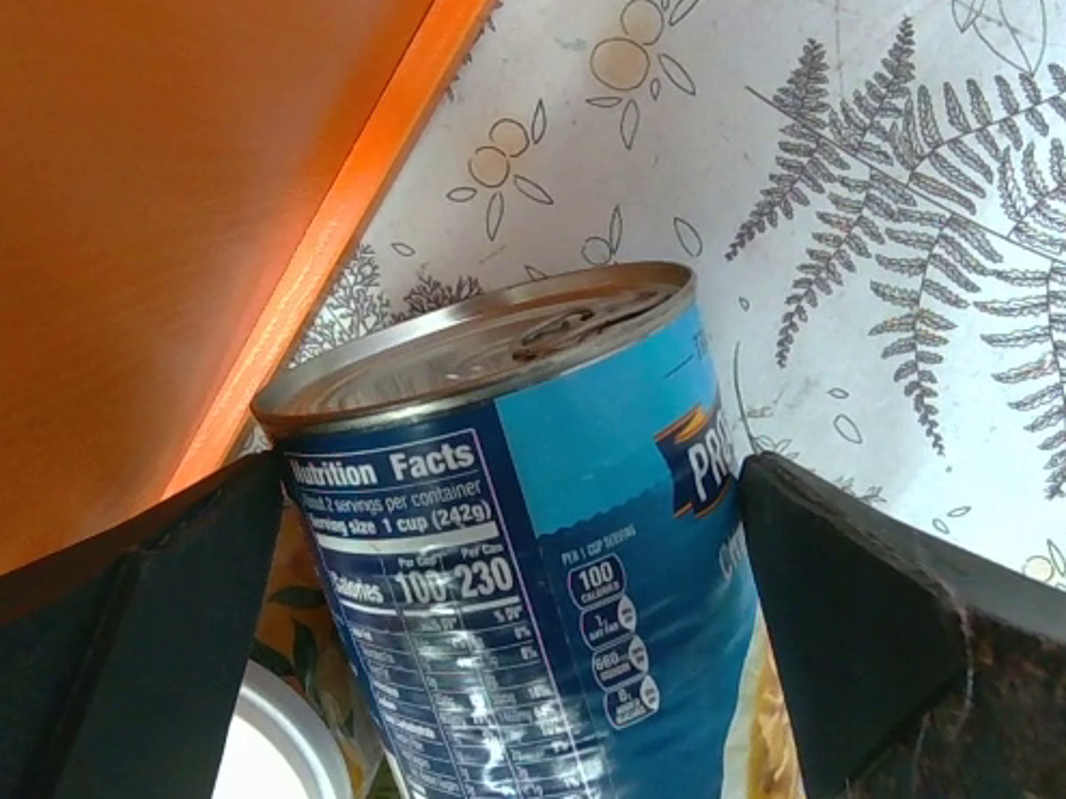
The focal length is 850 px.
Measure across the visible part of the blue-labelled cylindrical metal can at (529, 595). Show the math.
Real span ≈ 6.6 cm
Edge pixels: (344, 639), (745, 545)
Span in the image = sqrt((745 - 344)^2 + (639 - 545)^2) = 412 px
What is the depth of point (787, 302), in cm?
19.4
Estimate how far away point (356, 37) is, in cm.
15.2
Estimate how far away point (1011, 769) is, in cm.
6.6
